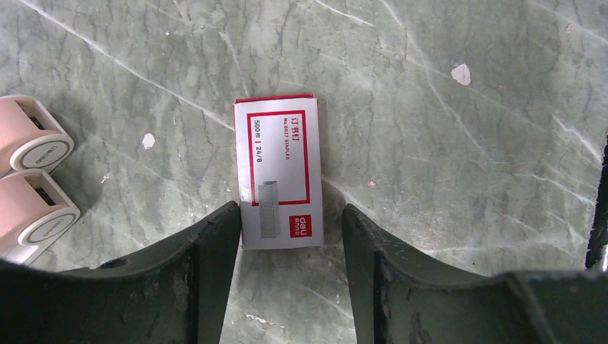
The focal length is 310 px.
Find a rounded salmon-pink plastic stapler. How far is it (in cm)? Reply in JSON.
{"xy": [36, 143], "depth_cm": 13.6}
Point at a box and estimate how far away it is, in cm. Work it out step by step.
Location: (275, 120)
Edges: (275, 96), (284, 248)
Apparent span = sqrt((284 - 275)^2 + (248 - 96)^2) = 152 px
Physical span: about 7.0 cm
Depth = focal length * physical span / apparent span = 310 * 7.0 / 152 = 14.3 cm
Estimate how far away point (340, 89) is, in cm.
15.3
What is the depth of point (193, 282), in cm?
8.6
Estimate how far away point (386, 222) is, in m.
0.15
